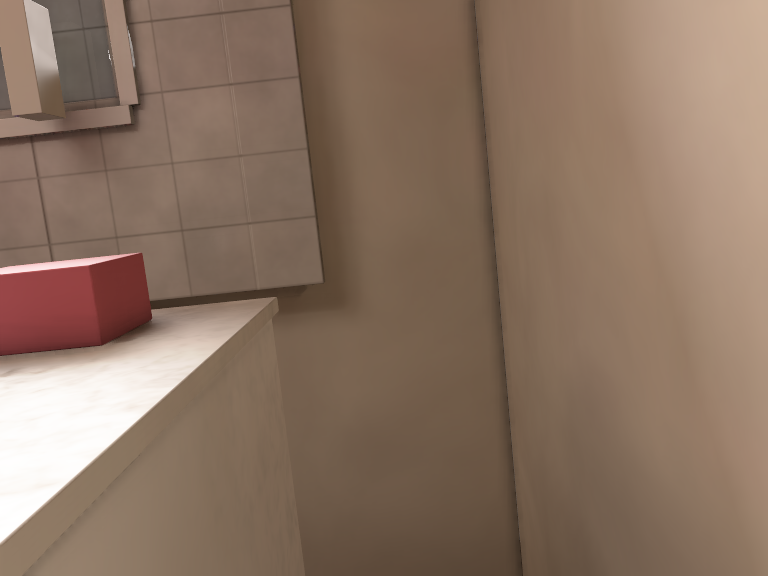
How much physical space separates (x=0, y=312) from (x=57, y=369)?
0.506 feet

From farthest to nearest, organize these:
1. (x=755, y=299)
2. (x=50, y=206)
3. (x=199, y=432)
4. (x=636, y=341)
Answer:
(x=50, y=206), (x=636, y=341), (x=199, y=432), (x=755, y=299)

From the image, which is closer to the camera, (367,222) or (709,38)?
(709,38)

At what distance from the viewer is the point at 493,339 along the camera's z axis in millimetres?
1645

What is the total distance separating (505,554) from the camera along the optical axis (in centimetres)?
172.0

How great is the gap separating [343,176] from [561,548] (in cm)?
91.2

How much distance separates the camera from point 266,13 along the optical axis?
146.3 centimetres

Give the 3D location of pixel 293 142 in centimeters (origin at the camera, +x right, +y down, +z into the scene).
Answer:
(-19.7, -31.7, 149.9)

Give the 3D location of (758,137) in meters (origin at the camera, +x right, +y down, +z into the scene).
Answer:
(0.228, -0.092, 0.419)

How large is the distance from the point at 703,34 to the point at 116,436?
1.558ft

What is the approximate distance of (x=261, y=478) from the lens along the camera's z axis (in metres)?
0.836

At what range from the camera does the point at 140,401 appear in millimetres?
508

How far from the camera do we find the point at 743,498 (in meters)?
0.488

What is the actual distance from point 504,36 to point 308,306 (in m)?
0.756

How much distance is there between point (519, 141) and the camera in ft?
3.881

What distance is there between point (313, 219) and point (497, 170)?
0.414m

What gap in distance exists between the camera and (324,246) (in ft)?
5.315

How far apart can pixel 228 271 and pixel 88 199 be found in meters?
0.345

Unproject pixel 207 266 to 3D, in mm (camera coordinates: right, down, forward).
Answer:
(-395, -48, 1540)

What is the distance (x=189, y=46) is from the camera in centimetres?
147.5

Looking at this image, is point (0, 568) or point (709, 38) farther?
point (709, 38)

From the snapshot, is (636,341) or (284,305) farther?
(284,305)

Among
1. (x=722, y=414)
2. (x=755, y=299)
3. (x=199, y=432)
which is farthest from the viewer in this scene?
(x=199, y=432)
